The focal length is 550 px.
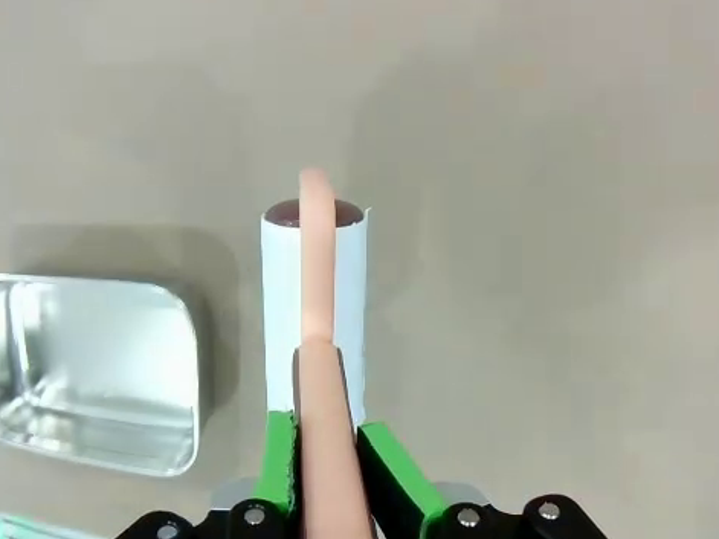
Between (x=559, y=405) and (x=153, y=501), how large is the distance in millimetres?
323

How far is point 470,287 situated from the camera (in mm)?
354

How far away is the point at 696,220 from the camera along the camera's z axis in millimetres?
337

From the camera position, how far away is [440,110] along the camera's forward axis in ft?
1.092

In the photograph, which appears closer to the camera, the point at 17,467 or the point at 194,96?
the point at 194,96

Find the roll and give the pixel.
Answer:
[313,292]

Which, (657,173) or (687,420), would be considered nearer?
(657,173)

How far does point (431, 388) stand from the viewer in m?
0.368

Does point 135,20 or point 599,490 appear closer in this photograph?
point 135,20

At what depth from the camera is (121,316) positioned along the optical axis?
36.7cm

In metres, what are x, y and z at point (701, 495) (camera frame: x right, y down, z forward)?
(0.292, 0.188, 0.381)

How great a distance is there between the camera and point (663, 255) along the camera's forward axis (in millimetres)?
344

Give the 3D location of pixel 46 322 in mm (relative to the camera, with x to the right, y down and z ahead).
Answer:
(-236, 38, 371)

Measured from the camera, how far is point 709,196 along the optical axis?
33.3cm

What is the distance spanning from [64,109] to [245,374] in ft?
0.749

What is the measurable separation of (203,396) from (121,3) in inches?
10.66

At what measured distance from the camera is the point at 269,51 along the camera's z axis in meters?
0.330

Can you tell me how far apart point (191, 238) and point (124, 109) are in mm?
101
